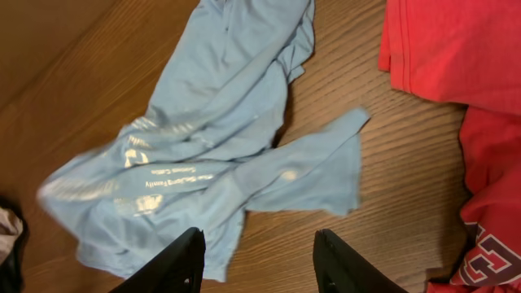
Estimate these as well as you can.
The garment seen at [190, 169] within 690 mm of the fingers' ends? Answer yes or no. Yes
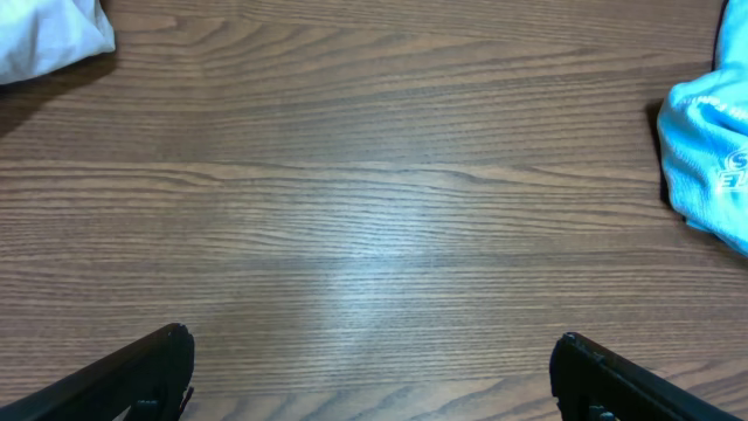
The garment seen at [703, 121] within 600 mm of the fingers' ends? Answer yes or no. Yes
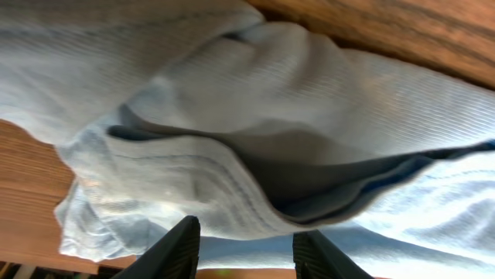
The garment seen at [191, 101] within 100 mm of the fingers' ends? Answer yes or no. Yes
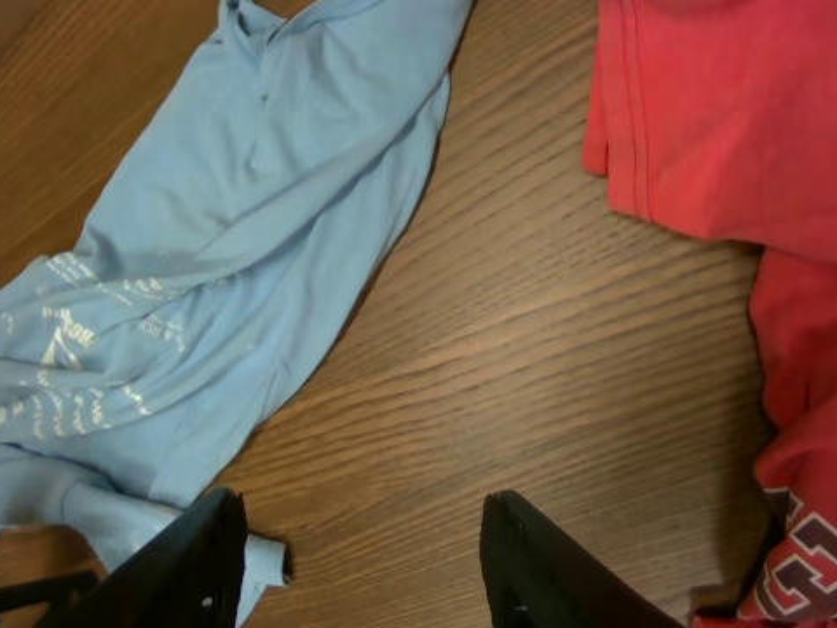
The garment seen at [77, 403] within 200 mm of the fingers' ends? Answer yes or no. No
